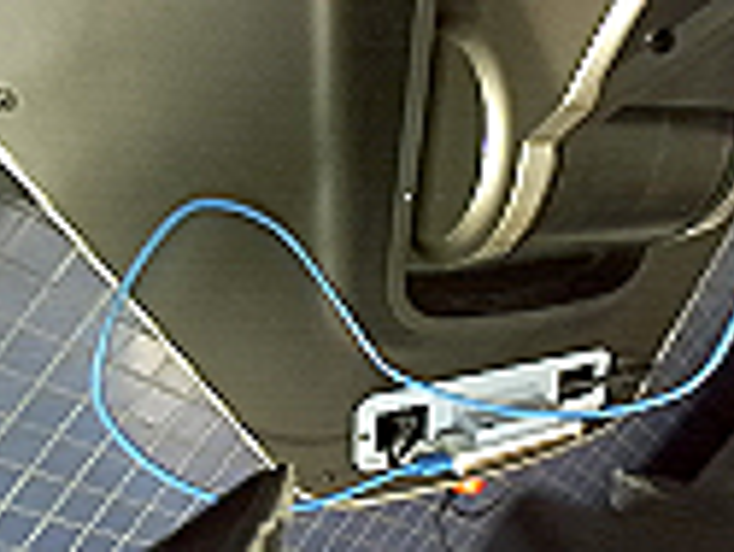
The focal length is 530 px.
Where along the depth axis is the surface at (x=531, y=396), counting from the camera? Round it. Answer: Looks like 39 centimeters.
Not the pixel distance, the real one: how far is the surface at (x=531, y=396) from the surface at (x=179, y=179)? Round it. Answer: The distance is about 29 centimeters.
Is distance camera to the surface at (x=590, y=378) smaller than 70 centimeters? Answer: Yes
